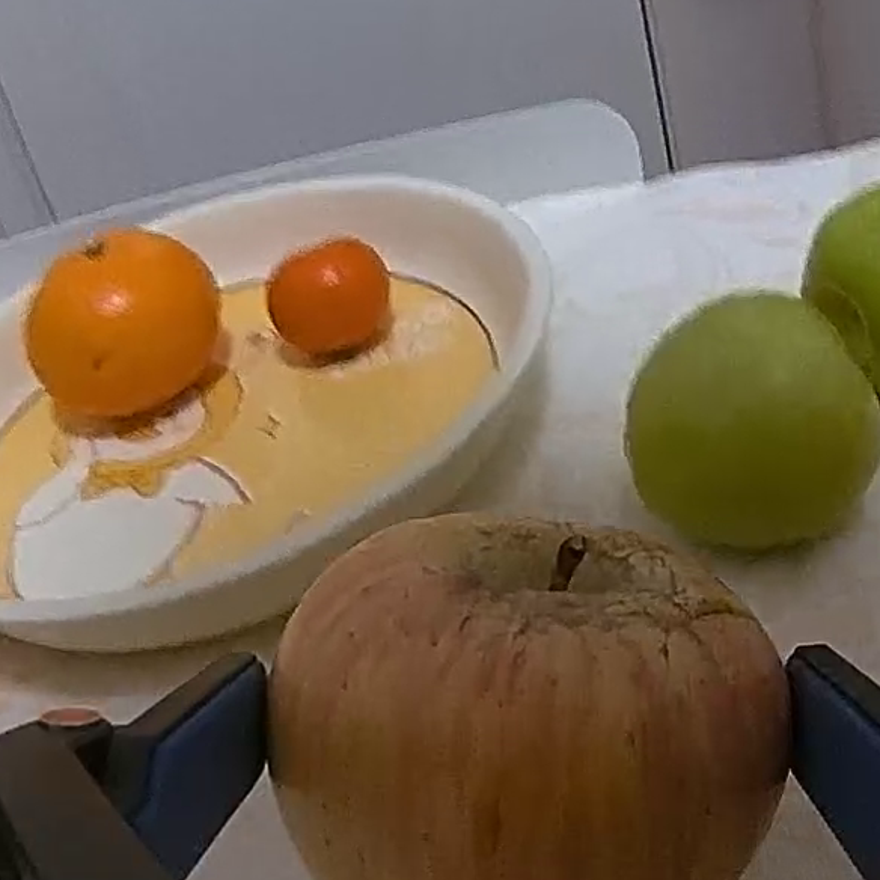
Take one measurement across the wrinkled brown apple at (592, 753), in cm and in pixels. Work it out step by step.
Physical size: about 6.4 cm
Edge pixels: (268, 727), (785, 770)
Apparent size = sqrt((785 - 268)^2 + (770 - 727)^2) = 519 px
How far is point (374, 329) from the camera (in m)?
0.33
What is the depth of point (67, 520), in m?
0.29
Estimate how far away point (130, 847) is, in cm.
7.8
